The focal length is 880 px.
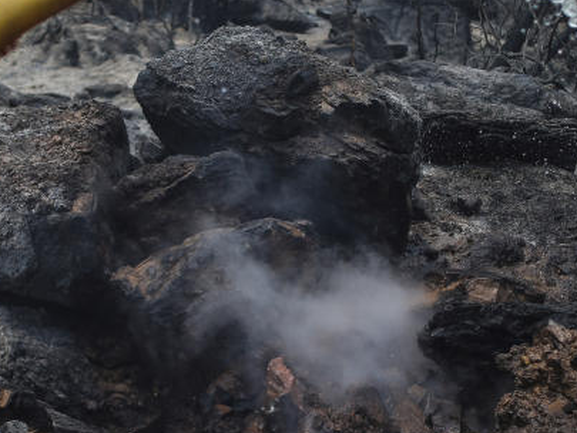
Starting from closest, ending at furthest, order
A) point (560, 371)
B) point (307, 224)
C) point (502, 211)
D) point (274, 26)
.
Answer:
1. point (560, 371)
2. point (307, 224)
3. point (502, 211)
4. point (274, 26)

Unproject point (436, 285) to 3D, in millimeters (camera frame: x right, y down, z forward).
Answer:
(621, 292, 3716)

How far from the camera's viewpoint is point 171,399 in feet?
10.5

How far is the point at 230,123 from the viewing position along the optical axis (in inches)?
151

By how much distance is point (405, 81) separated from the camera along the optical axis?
5.48 meters

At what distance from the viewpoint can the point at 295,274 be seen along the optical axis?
11.2ft

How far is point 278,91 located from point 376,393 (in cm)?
146

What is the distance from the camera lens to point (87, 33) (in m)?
7.81

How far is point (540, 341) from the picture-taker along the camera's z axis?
10.1 feet

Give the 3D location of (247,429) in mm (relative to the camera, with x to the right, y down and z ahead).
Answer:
(-145, 743, 3041)

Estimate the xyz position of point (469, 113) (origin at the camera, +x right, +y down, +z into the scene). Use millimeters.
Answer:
(1008, -576, 4969)

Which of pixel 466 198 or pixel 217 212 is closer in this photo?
pixel 217 212

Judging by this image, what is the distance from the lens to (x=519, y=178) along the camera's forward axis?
4847 millimetres

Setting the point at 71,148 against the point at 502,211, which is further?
the point at 502,211

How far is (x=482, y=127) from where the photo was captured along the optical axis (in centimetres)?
492

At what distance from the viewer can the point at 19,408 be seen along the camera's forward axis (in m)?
2.72

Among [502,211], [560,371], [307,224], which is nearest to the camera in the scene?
[560,371]

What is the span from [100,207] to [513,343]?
5.46 ft

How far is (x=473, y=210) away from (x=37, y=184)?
2179 mm

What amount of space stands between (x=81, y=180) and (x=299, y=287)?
0.98 metres

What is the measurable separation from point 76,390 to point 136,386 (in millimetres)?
243

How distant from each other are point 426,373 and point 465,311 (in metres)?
0.29

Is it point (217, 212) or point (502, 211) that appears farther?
point (502, 211)
